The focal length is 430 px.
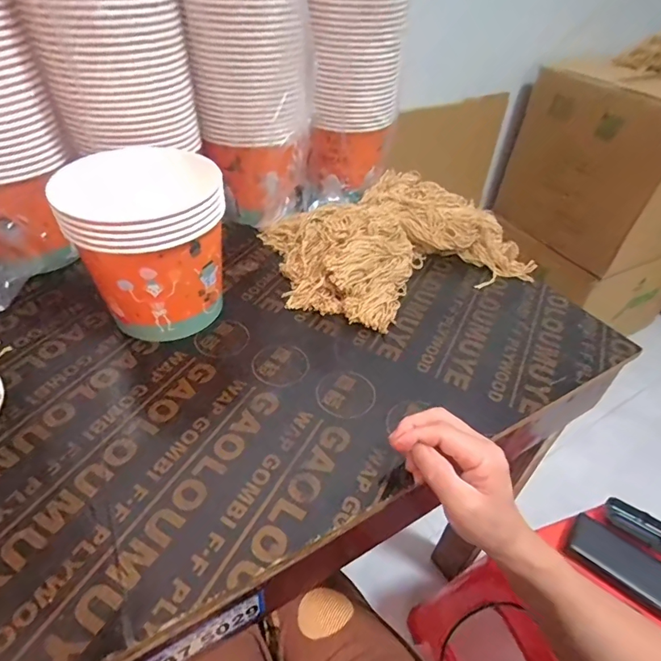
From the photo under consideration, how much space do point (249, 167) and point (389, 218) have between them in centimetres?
21.7

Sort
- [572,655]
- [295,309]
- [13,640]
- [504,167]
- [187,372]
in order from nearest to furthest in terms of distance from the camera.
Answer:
[13,640] < [572,655] < [187,372] < [295,309] < [504,167]

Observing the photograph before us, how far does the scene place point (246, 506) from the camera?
14.46 inches

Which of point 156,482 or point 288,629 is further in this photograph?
point 288,629

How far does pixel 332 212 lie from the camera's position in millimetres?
649

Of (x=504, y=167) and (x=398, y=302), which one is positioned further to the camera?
(x=504, y=167)

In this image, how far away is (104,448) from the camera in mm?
400

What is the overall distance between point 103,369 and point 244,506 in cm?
23.0

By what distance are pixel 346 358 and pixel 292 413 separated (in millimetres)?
97

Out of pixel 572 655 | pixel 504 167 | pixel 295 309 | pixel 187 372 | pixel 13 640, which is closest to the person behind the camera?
pixel 13 640

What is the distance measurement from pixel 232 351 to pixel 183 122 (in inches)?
12.56

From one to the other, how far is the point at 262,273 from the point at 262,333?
0.398ft

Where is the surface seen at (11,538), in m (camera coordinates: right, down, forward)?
(-0.250, 0.163, 0.339)

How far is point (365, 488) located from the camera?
38.3cm

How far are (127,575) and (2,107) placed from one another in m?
0.50

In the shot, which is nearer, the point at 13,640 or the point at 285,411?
the point at 13,640

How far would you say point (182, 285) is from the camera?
1.481ft

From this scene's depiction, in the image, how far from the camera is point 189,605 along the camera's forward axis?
311 millimetres

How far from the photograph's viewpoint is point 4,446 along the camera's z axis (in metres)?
0.39

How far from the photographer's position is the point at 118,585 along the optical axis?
1.040 feet

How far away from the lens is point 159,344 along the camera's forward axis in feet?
1.65

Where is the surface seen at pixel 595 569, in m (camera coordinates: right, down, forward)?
(0.397, 0.359, 0.647)

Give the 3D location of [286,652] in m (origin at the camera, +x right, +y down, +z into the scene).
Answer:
(-0.050, 0.362, 0.486)
